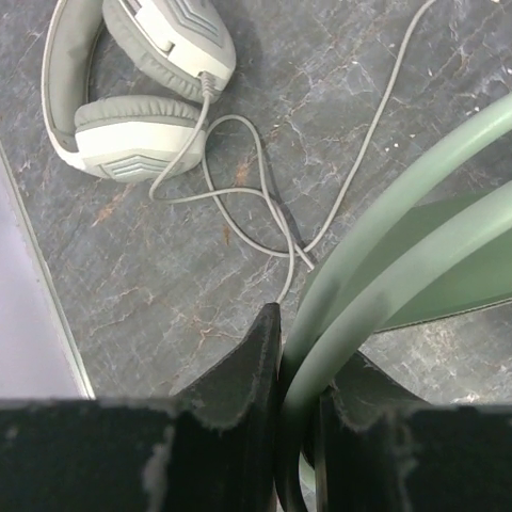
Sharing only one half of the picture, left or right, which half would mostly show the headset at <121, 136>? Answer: left
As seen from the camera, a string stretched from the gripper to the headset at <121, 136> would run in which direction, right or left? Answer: left
